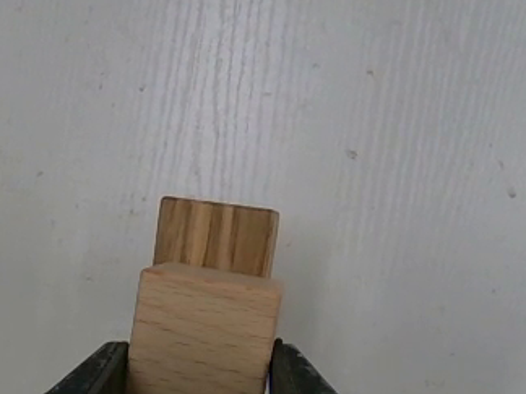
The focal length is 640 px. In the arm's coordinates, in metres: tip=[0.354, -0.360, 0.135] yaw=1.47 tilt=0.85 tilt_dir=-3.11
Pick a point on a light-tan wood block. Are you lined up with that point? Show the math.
Light-tan wood block: at (205, 320)
Where the gripper would land if lowered vertically: (197, 356)
Offset right in the image ~ 0.005 m
Offset up in the image ~ 0.011 m
Image right, in the arm's axes = (cos(yaw), sin(yaw)) = (cos(1.47), sin(1.47)) = (0.101, 0.995)
Image up, in the arm's axes = (-sin(yaw), cos(yaw)) = (-0.995, 0.101)
Move = offset right * image right + offset up * image up = 0.005 * (0.101, 0.995) + 0.011 * (-0.995, 0.101) = (-0.010, 0.006) m
New position = tip + move = (0.354, -0.360) + (-0.010, 0.006) = (0.344, -0.354) m
Length of the move = sqrt((-0.010)**2 + 0.006**2) = 0.012 m
Lined up (within 0.02 m)? 0.012 < 0.02, so yes
